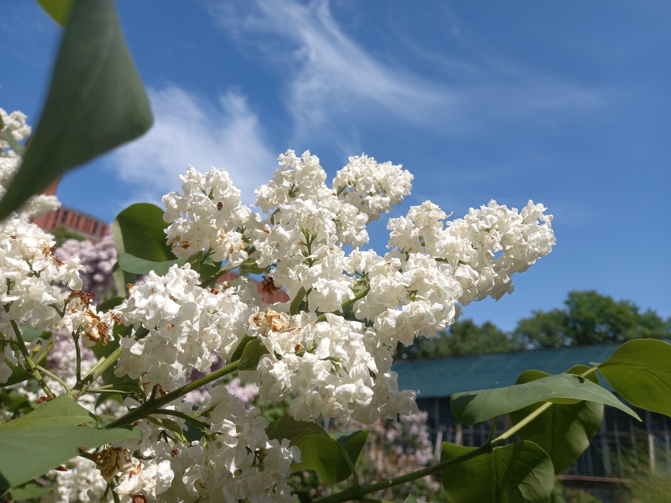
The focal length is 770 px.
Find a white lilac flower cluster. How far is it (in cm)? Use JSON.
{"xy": [325, 281], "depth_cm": 36.2}
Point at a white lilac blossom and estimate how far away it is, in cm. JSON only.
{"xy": [477, 243], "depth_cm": 42.2}
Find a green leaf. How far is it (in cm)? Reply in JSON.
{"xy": [529, 396], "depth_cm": 35.8}
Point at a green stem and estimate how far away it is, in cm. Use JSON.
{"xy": [171, 396], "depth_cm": 35.4}
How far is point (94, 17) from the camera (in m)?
0.202
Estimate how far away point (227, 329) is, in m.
0.372
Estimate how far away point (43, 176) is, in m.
0.192
